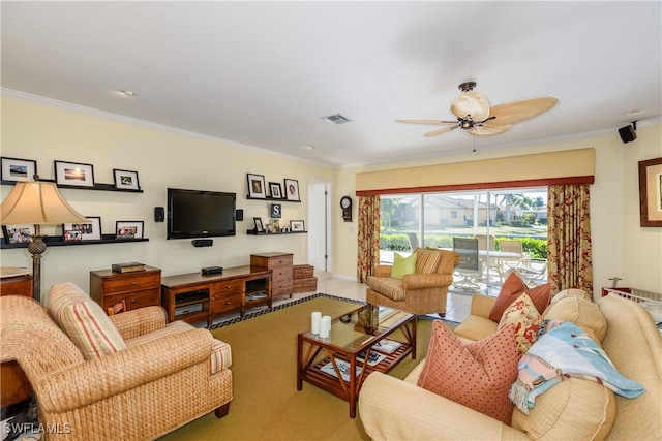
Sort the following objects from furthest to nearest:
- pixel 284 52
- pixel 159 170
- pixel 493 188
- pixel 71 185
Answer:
pixel 493 188 > pixel 159 170 > pixel 71 185 > pixel 284 52

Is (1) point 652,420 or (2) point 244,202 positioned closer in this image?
(1) point 652,420

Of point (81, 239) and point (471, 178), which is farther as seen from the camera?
point (471, 178)

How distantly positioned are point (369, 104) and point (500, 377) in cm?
271

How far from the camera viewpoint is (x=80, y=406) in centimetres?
140

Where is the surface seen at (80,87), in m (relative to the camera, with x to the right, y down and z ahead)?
(-2.31, -1.23, 2.77)

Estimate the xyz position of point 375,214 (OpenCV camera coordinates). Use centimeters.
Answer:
(91, -13, 609)

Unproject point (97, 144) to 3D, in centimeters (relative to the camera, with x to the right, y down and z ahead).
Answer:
(-263, -86, 339)

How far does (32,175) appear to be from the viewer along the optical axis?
116 inches

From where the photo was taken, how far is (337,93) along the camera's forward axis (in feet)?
9.48

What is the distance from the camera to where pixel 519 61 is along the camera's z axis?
2281 millimetres

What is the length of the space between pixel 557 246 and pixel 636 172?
1.25m

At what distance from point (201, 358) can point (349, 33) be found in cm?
223

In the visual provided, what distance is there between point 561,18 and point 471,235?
154 inches

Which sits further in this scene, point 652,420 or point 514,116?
point 514,116

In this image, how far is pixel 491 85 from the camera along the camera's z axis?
8.75 ft

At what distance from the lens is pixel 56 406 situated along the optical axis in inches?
52.0

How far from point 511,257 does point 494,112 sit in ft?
11.1

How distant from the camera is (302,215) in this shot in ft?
19.4

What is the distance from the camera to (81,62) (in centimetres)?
235

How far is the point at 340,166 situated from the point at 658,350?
19.2 ft

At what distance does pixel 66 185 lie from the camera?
10.2 ft

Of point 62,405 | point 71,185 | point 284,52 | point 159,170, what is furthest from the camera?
point 159,170
